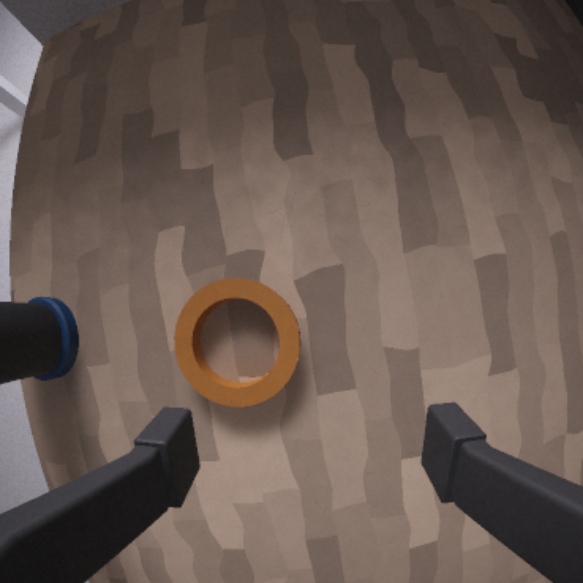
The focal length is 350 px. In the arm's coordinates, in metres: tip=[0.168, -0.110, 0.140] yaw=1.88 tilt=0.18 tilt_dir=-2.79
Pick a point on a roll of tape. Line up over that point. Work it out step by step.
Roll of tape: pixel (201, 367)
Going straight down, the gripper lands at: (310, 355)
Error right in the picture ~ -0.095 m
Error up in the picture ~ -0.008 m
Picture right, in the arm's axes = (cos(yaw), sin(yaw)) = (cos(1.88), sin(1.88)) = (-0.304, 0.953)
Picture up, in the arm's axes = (-sin(yaw), cos(yaw)) = (-0.953, -0.304)
Move = error right * picture right + error up * picture up = -0.095 * (-0.304, 0.953) + (-0.008) * (-0.953, -0.304) = (0.037, -0.088) m
Target = tip + move = (0.168, -0.110) + (0.037, -0.088) = (0.205, -0.198) m
Distance to move = sqrt(0.037**2 + (-0.088)**2) = 0.095 m
Lined up already (within 0.02 m)? 0.095 >= 0.02, so no
